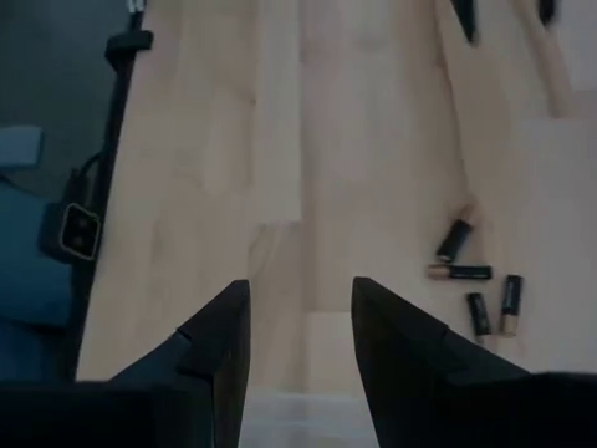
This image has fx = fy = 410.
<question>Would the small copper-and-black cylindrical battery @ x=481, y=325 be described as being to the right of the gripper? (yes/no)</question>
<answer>Yes</answer>
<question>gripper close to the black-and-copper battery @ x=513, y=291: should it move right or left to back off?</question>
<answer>Left</answer>
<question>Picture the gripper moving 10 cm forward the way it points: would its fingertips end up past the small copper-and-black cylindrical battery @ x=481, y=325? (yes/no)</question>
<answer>No</answer>
